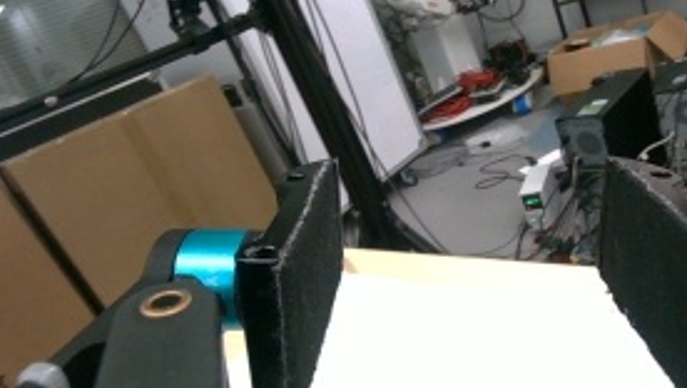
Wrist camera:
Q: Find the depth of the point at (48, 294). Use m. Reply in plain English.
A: Approximately 1.86 m.
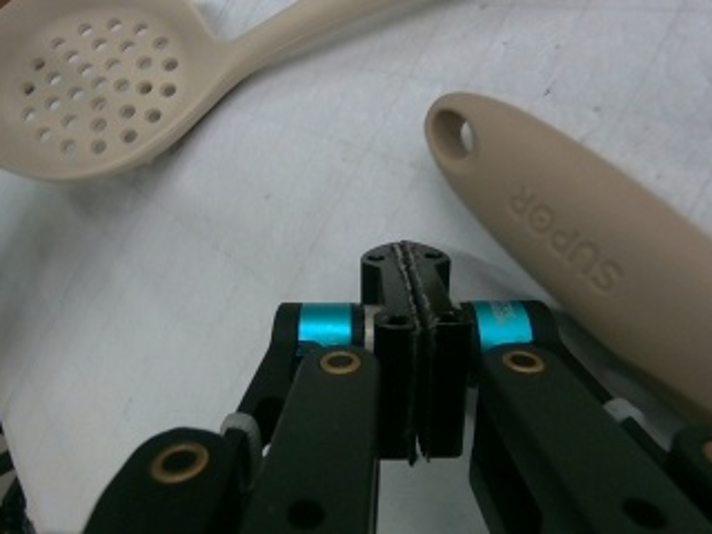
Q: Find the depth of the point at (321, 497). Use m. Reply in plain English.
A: Approximately 0.05 m.
